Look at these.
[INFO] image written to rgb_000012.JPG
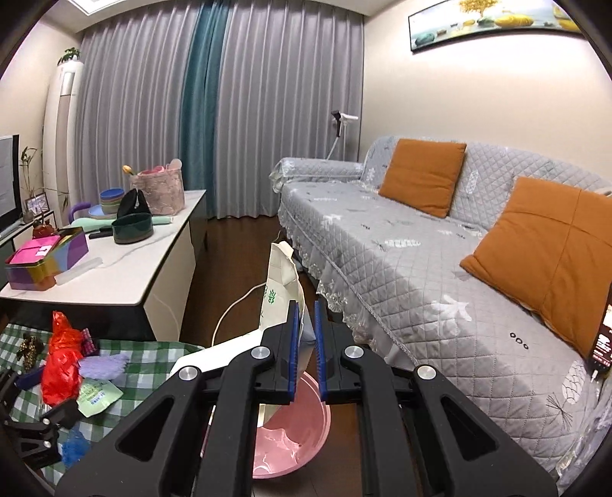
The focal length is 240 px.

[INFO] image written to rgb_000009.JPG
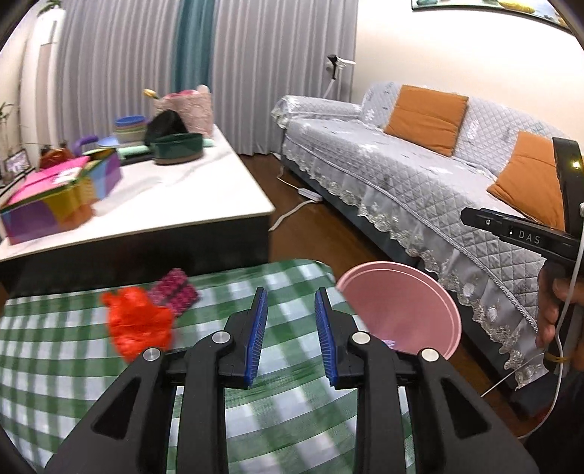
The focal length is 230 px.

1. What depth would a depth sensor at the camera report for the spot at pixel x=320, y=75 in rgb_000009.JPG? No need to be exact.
186 centimeters.
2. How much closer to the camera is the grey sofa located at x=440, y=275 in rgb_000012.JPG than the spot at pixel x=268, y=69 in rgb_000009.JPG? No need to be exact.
120 centimeters.
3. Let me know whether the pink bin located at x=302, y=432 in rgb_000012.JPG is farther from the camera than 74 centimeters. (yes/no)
No.
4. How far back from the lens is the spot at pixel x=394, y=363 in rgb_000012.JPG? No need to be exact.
48 centimeters.
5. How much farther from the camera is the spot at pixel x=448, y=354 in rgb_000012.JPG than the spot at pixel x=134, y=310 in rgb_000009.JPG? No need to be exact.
15 centimeters.
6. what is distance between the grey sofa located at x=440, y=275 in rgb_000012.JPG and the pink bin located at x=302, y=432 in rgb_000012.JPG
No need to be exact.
49 centimeters.
